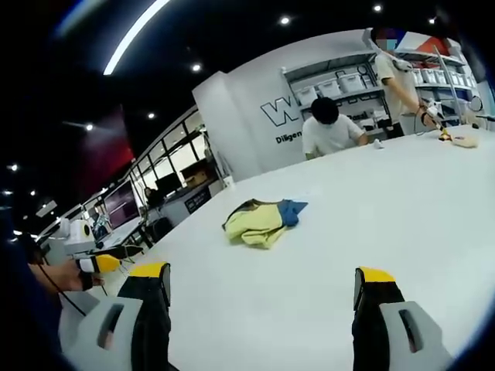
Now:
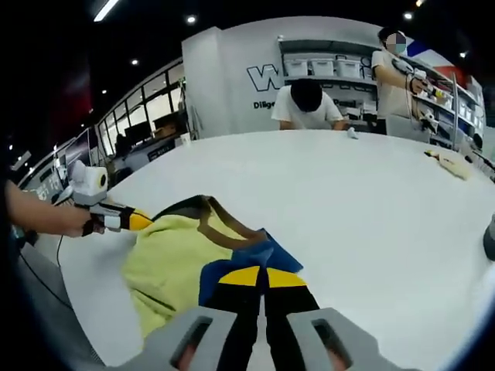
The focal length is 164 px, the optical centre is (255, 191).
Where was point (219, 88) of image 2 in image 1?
[240, 130]
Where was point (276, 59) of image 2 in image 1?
[285, 92]
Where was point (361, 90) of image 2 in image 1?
[367, 98]
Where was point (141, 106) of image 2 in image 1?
[165, 158]
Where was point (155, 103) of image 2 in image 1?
[178, 154]
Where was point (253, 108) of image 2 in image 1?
[276, 143]
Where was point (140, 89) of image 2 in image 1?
[160, 142]
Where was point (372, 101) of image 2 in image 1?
[380, 107]
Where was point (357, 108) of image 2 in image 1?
[370, 118]
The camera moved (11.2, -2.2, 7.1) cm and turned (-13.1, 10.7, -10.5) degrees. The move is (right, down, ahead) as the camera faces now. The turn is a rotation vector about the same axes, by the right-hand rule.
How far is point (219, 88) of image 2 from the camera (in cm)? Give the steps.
In image 1: (240, 130)
Lens distortion: too large to triangulate
Depth by eye: about 224.9 cm
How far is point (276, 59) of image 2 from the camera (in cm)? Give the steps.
In image 1: (285, 92)
Lens distortion: too large to triangulate
Depth by eye: about 200.6 cm
